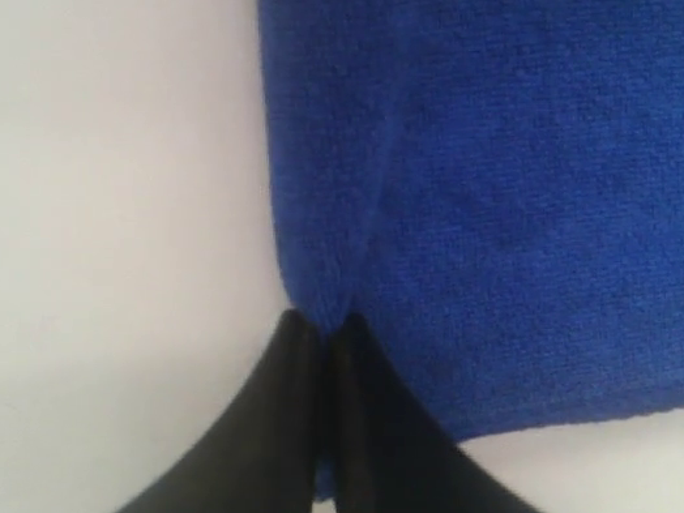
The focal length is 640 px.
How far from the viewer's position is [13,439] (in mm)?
118

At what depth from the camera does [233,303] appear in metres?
0.122

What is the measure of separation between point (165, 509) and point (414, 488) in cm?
2.7

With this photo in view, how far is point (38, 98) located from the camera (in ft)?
0.349

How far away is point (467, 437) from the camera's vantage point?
14.0cm

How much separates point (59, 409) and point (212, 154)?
0.054 m

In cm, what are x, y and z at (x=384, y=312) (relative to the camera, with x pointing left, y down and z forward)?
(-0.9, 1.1, 13.1)

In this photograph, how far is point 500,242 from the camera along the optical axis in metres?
0.133

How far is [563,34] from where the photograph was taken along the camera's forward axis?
4.89 inches

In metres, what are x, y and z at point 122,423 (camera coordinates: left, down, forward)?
(0.041, 0.031, 0.122)

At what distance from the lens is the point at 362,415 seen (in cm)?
8.9

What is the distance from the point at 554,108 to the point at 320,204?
5.0cm

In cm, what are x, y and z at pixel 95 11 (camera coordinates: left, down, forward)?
(4.1, -4.1, 10.5)

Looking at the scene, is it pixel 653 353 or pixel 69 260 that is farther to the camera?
pixel 653 353

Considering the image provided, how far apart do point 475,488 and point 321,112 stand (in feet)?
0.238

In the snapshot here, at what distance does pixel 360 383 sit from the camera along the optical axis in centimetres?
9.8

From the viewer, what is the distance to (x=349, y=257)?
0.127 metres

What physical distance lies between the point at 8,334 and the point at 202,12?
0.066m

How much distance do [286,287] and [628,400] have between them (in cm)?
8.1

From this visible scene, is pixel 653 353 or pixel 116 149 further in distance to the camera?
pixel 653 353
